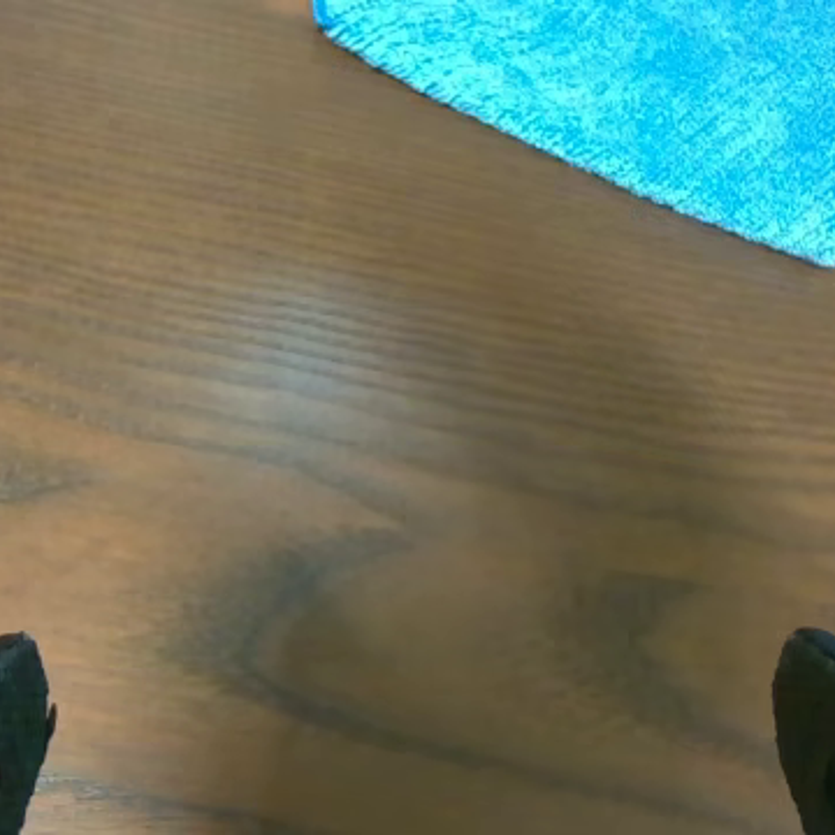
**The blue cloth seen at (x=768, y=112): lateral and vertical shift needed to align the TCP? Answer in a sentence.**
Move the gripper 0.127 m to the right and 0.059 m up.

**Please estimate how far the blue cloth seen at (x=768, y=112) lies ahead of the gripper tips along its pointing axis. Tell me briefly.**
Still 0.208 m.

